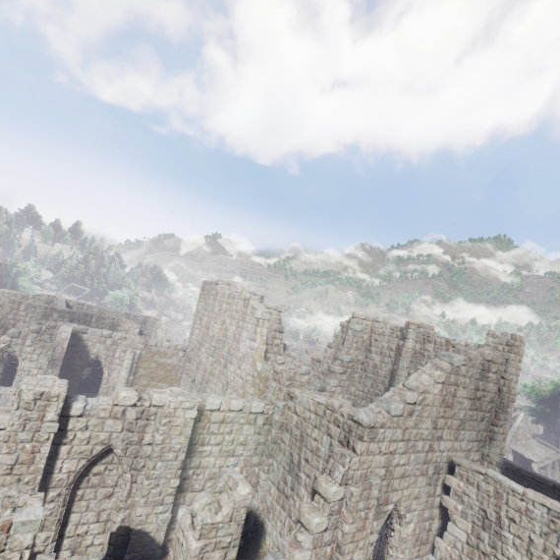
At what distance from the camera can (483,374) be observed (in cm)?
1515

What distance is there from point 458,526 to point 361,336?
12.6 metres

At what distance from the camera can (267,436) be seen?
14587 mm

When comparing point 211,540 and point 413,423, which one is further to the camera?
point 413,423

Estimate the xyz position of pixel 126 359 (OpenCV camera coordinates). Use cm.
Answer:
(-1194, 625, 2368)

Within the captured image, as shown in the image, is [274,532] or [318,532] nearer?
[318,532]

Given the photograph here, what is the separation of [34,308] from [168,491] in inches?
796

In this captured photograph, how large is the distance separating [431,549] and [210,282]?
72.4ft

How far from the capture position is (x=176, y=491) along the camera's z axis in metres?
12.0

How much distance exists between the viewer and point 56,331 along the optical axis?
21.4m

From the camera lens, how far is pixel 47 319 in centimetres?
2445

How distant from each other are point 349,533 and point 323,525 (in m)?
0.97

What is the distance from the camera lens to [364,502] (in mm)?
10489

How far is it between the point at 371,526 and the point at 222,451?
6366mm

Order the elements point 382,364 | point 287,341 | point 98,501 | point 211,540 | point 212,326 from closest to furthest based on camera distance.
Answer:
1. point 211,540
2. point 98,501
3. point 382,364
4. point 212,326
5. point 287,341

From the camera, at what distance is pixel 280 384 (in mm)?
14973

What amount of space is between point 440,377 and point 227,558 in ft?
33.3

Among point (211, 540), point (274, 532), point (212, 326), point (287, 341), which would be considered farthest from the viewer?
point (287, 341)

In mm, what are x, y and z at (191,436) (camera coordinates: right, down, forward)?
(-3675, 6508, 12574)

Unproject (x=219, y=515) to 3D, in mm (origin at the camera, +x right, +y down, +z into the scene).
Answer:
(-1554, 6046, 7769)

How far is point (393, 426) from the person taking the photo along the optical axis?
38.5ft

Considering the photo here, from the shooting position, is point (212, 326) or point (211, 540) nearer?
point (211, 540)

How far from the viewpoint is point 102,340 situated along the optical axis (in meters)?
23.2
